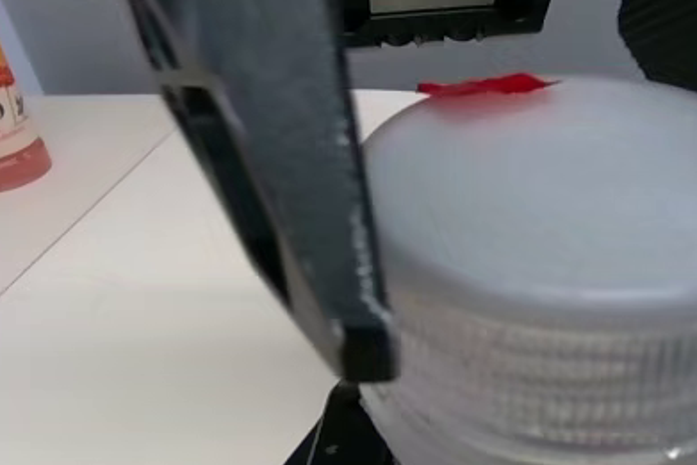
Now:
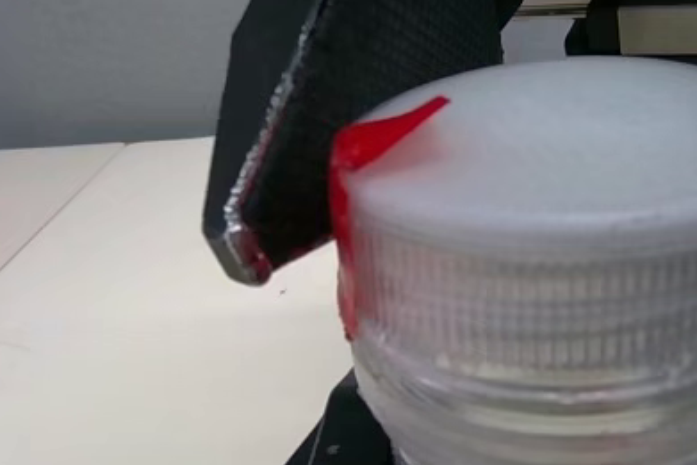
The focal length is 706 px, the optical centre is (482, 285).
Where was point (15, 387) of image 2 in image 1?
[101, 322]
